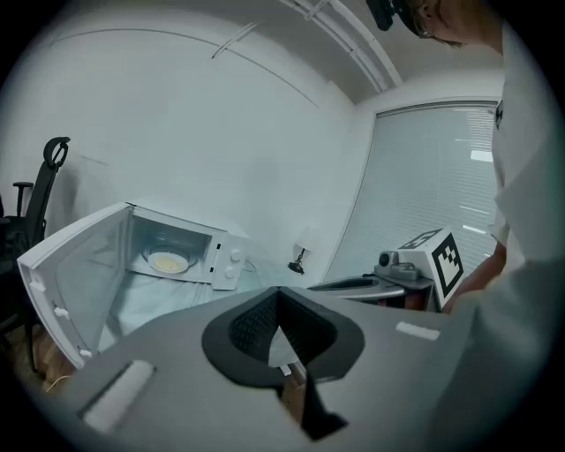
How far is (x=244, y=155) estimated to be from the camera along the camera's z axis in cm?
78.2

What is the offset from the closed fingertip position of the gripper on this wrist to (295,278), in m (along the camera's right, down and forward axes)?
(0.084, 0.332, 0.811)

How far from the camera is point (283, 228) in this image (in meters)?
1.034

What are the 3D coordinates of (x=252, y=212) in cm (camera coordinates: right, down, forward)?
(-20.3, -8.9, 89.7)

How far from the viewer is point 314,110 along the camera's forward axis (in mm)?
910

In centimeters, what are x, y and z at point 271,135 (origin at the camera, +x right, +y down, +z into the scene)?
(-7.7, -62.5, 82.1)

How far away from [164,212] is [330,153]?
48.85 inches

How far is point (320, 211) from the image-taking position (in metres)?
1.162

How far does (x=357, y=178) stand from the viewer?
940 millimetres

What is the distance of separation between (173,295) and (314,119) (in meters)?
1.417

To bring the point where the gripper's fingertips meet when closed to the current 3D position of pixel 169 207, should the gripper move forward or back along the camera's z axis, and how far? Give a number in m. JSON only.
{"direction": "forward", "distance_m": 0.312}

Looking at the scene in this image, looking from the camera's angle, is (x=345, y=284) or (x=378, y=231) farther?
(x=378, y=231)

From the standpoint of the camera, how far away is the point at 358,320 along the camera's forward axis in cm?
5.4

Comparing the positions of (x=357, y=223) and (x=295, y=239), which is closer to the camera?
(x=357, y=223)

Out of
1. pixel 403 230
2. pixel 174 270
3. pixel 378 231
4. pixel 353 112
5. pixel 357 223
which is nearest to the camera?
pixel 174 270

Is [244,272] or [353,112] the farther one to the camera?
[353,112]

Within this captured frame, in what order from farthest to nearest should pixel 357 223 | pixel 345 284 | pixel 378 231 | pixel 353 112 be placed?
pixel 353 112 → pixel 357 223 → pixel 378 231 → pixel 345 284

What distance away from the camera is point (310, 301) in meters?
0.080

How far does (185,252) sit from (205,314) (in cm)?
67.3

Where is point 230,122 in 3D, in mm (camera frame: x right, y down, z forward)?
(-327, -654, 689)

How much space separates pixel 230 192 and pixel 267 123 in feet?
1.812

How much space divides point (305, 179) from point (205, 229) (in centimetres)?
83.5

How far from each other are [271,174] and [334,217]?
1.952 feet

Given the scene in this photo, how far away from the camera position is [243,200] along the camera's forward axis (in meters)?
0.851

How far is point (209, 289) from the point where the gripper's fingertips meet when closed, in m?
0.501

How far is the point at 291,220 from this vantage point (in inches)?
41.30

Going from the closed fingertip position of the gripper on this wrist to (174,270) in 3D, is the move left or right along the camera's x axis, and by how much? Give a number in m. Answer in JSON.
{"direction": "left", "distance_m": 0.395}
